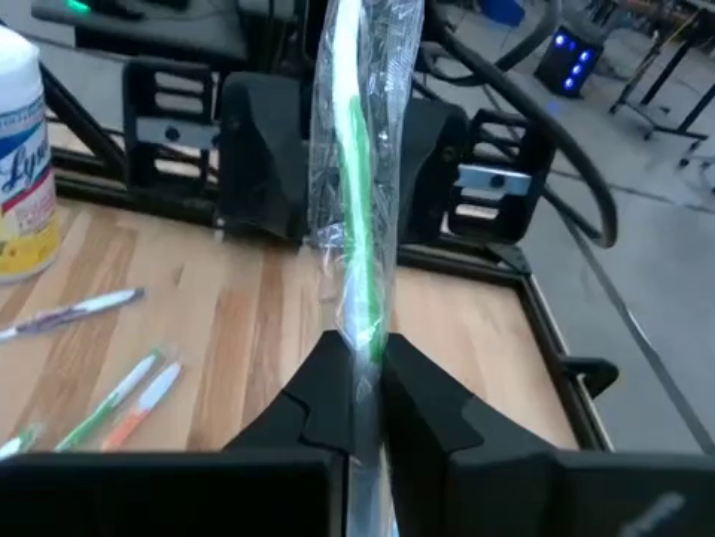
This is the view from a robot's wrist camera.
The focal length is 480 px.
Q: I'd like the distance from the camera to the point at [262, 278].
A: About 55.9 centimeters
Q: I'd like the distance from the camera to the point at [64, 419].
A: About 37.2 centimeters
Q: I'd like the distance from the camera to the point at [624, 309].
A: About 240.4 centimeters
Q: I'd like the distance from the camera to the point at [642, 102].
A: About 473.3 centimeters
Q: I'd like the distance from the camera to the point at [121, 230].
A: About 53.9 centimeters
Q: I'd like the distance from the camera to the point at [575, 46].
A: About 440.0 centimeters
